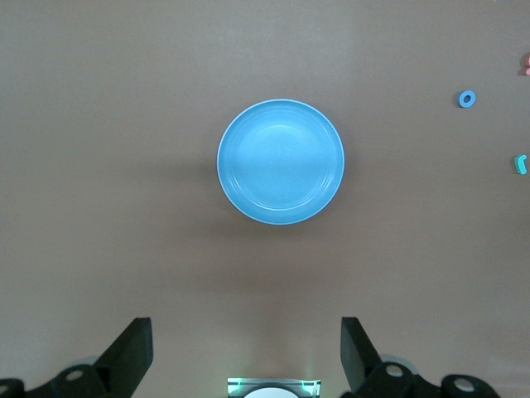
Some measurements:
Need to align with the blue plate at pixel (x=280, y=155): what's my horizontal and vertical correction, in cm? right by 3.0 and up by 10.6
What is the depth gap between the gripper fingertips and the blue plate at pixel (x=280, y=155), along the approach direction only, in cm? 35.7
